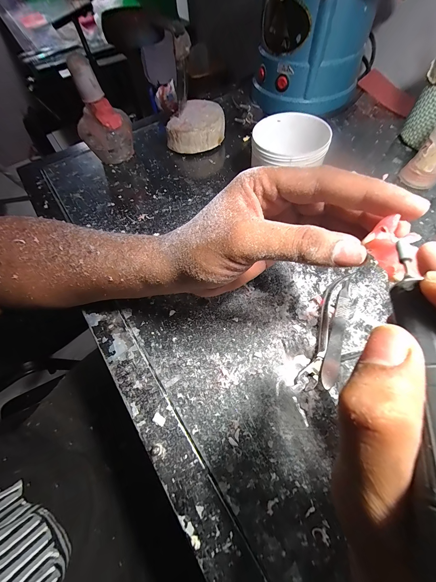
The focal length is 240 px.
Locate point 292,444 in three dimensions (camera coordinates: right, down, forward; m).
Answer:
(0.058, 0.119, 0.184)

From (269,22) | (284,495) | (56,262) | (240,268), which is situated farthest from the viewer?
(269,22)

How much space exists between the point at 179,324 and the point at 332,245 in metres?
0.159

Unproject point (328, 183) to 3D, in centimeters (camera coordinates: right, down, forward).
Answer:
(5.8, -5.7, 12.5)

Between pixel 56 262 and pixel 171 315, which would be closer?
pixel 56 262

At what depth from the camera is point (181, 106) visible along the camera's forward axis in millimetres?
358

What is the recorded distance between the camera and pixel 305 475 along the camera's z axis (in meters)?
0.174

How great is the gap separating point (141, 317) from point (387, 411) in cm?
21.7

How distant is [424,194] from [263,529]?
1.328 feet

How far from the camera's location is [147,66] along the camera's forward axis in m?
0.671

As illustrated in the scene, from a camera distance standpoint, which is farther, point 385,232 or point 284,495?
point 284,495

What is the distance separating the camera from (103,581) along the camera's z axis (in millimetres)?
209

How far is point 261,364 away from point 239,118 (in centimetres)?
37.8

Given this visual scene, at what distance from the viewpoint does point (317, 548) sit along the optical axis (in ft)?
0.509

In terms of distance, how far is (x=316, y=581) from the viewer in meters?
0.148

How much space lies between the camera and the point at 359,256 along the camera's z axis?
12.5 cm

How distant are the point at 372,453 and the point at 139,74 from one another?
3.252 feet

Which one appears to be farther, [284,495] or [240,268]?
[284,495]

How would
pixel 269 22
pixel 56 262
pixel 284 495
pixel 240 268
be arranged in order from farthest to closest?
pixel 269 22, pixel 56 262, pixel 284 495, pixel 240 268

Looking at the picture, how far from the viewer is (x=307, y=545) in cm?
15.7

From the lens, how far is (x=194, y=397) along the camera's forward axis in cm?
20.2

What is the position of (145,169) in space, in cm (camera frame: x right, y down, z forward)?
(-11.2, -18.7, 36.5)

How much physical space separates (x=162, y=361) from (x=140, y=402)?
0.124 feet
